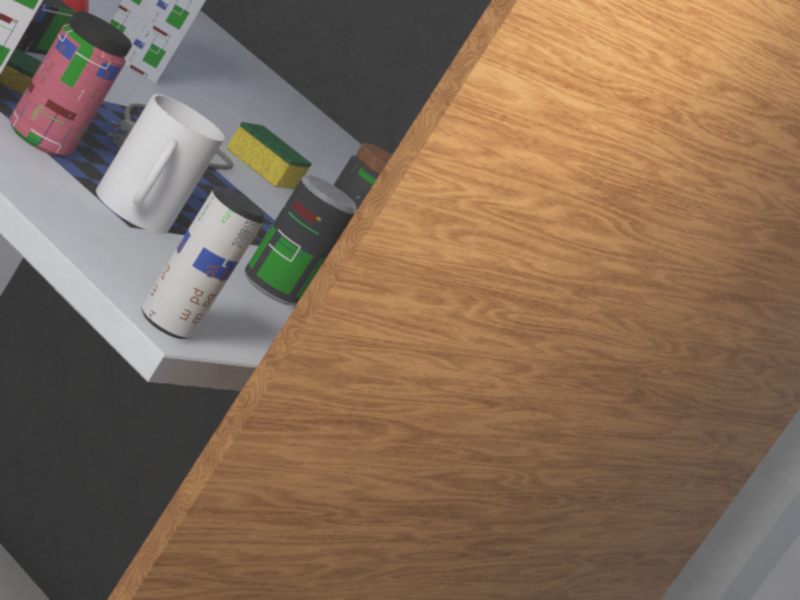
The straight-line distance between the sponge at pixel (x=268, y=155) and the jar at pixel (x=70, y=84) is 0.48 m.
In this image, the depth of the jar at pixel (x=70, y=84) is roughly 1.99 m.
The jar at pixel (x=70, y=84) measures 0.07 m across.
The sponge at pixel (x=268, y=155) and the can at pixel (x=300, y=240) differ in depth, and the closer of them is the can.
